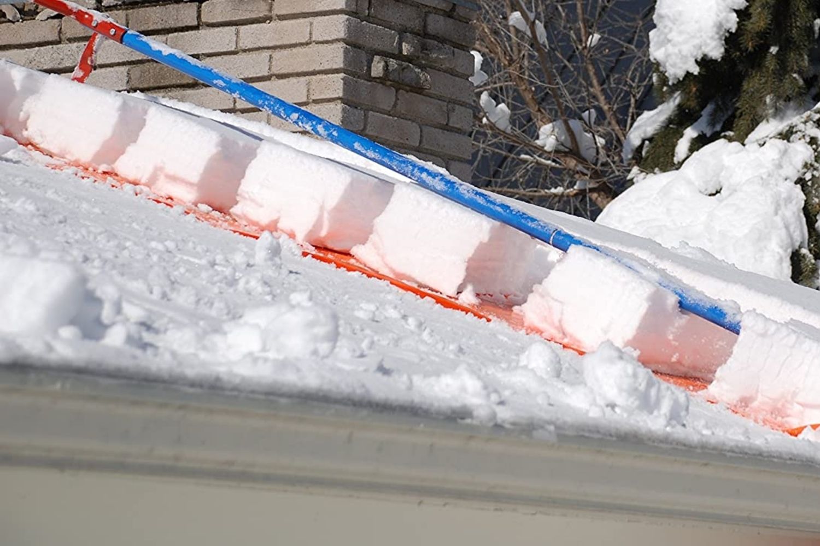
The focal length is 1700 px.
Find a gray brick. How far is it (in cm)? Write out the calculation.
Position in the image: (319, 60)
Edge pixels: (271, 61), (367, 58)
Size in the image = sqrt((367 - 271)**2 + (61 - 58)**2) = 96 px
True size ~ 19.5 cm
Depth = focal length * true size / size in the image = 1700 * 19.5 / 96 = 345.3 cm
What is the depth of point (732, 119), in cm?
442.6
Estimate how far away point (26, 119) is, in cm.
219.2
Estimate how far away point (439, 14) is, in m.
3.679
